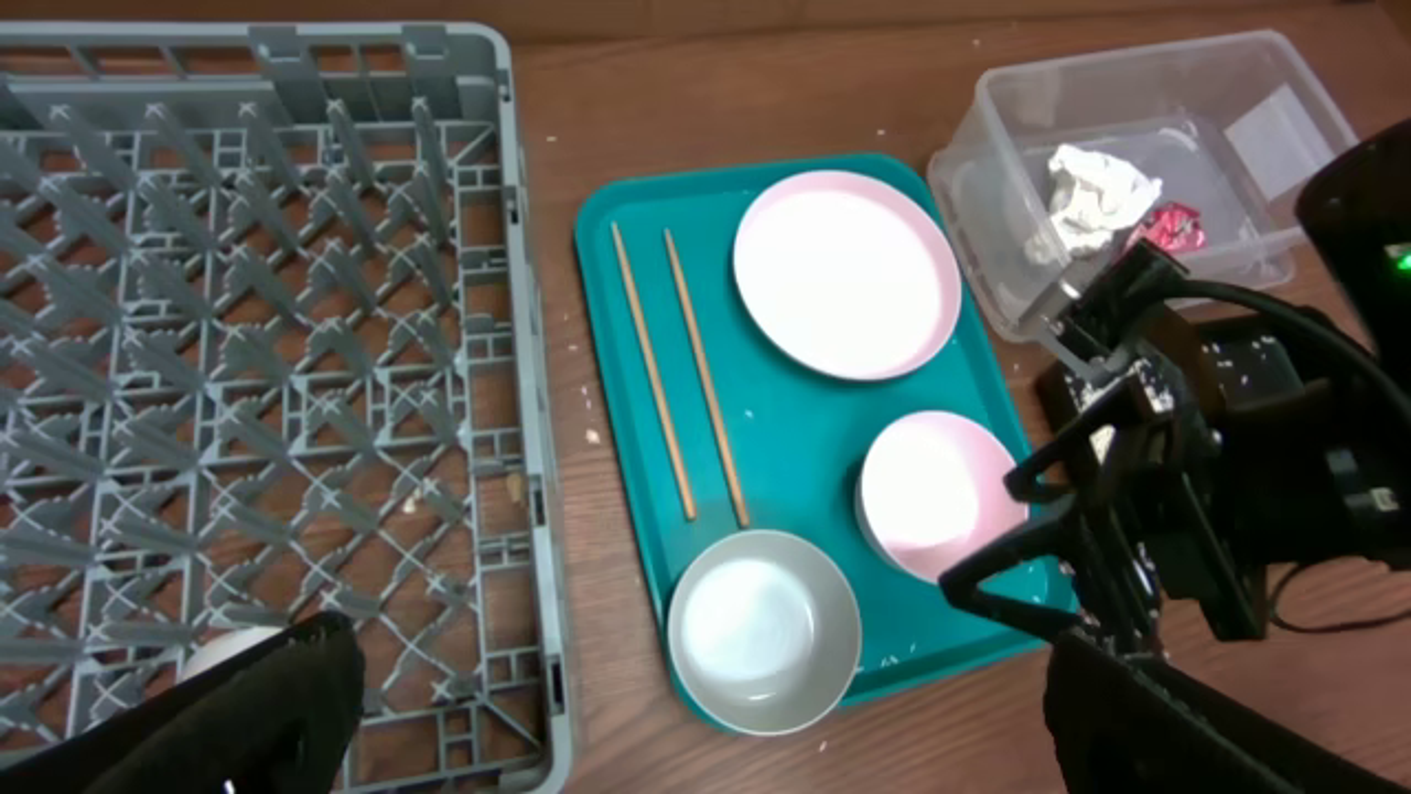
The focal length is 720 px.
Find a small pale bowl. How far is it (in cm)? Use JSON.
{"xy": [761, 618], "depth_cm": 47.7}
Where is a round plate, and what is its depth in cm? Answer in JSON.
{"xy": [845, 256], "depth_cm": 58.2}
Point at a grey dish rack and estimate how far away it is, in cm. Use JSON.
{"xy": [276, 444], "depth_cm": 43.9}
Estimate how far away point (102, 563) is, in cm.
41.6
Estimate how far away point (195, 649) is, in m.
0.410
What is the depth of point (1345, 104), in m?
0.753
